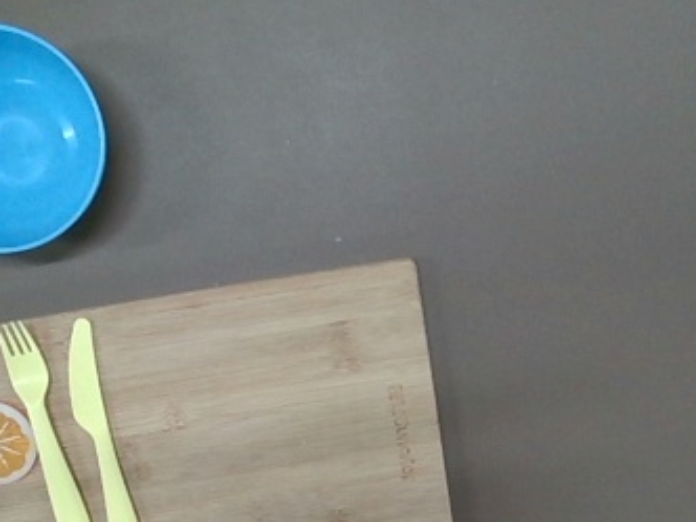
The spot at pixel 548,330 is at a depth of 56.9 cm.
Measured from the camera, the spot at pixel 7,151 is 54.2 cm away.
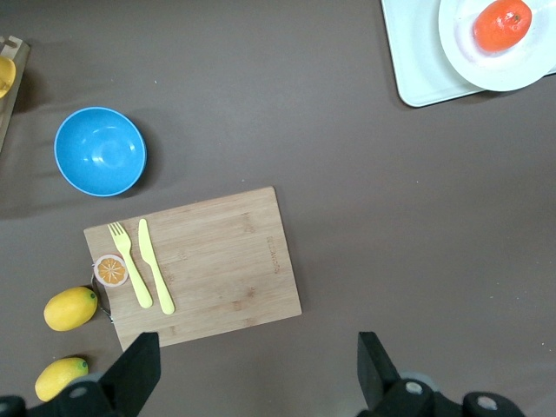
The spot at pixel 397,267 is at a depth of 61.9 cm.
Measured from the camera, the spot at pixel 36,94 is 54.1 cm away.
